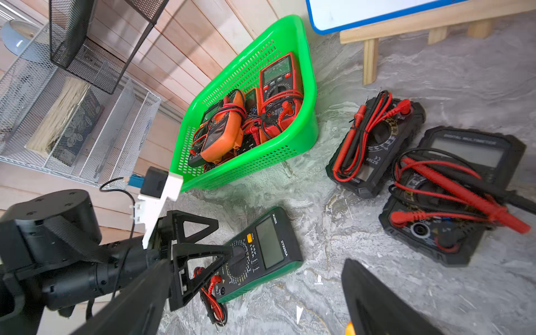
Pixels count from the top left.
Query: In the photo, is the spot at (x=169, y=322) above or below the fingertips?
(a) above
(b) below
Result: b
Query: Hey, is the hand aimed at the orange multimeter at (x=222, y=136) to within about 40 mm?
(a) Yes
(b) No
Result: b
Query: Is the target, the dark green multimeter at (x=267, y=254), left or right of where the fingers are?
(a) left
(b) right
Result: b
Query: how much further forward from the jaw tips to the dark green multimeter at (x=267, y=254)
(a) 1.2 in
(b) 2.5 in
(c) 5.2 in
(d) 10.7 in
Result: c
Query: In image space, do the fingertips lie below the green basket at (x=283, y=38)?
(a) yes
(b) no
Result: a
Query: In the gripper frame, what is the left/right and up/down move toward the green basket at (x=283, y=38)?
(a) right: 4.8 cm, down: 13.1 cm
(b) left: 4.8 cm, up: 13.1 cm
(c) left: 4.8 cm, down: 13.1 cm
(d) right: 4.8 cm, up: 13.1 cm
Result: d
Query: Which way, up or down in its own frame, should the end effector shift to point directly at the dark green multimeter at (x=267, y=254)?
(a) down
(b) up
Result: a
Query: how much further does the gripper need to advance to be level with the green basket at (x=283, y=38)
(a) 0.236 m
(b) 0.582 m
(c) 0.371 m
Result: c
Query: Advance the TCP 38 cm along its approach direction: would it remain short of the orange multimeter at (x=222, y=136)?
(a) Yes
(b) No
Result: b
